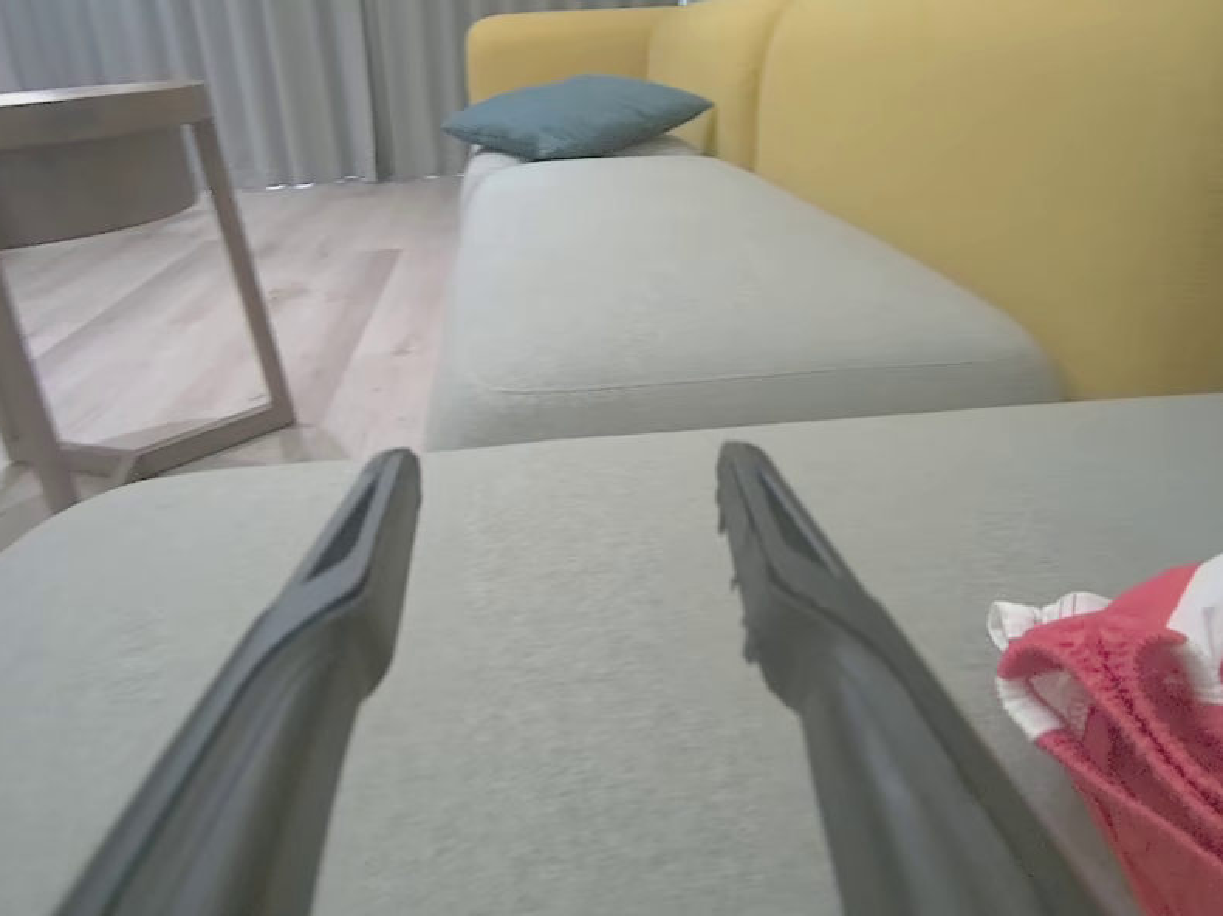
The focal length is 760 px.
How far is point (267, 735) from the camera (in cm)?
6.2
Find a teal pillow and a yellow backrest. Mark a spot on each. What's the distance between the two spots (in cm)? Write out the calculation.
Teal pillow: at (595, 113), depth: about 165.7 cm
Yellow backrest: at (1186, 129), depth: about 56.4 cm
Offset in the image plane: about 59.3 cm
Depth offset = 165.7 - 56.4 = 109.3 cm
Total distance = sqrt(offset in the image plane^2 + depth offset^2) = sqrt(59.3^2 + 109.3^2) = 124.4 cm
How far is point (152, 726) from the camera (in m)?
0.276
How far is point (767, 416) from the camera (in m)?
0.627
